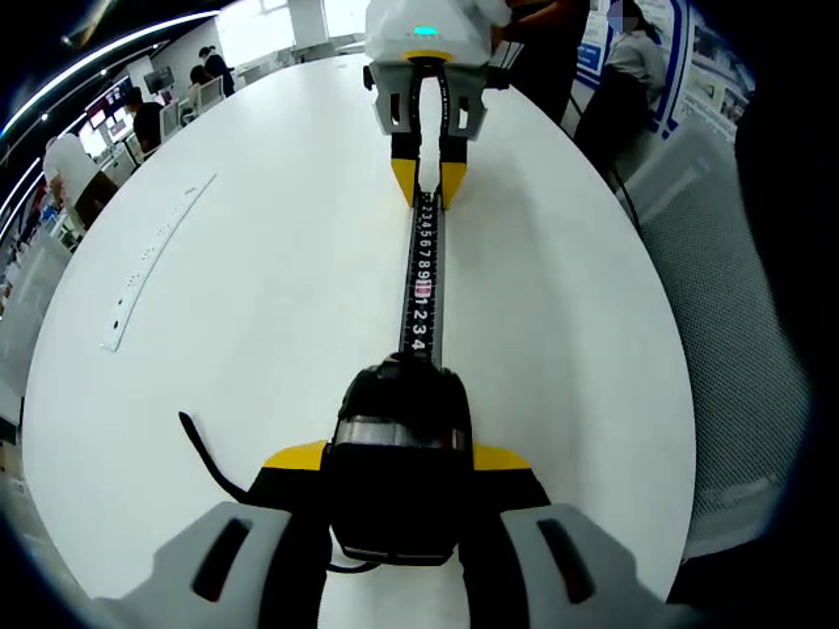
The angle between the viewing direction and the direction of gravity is 29 degrees.
